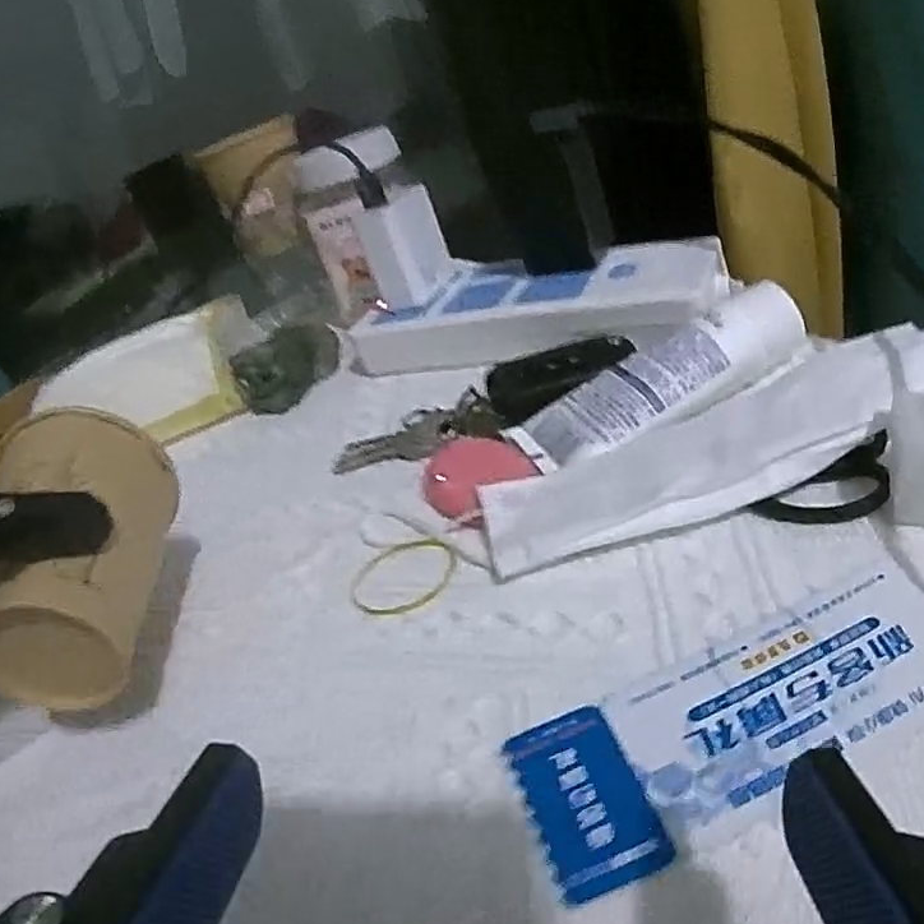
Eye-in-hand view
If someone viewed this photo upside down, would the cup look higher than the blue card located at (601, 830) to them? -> no
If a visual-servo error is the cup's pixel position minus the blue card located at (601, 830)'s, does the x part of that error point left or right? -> left
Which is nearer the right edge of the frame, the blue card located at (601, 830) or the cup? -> the blue card
